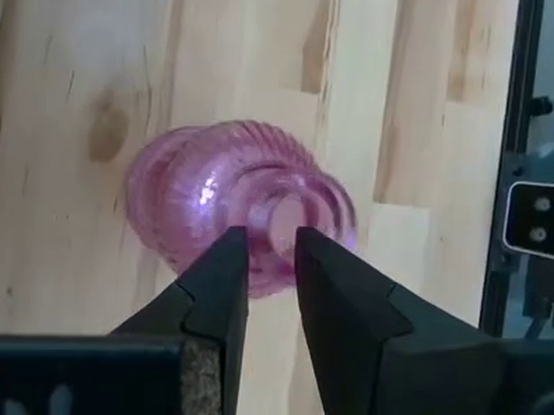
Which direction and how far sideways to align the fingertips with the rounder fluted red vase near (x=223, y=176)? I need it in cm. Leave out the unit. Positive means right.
-1.4

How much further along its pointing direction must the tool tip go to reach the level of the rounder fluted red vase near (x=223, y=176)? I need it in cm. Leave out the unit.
2.3

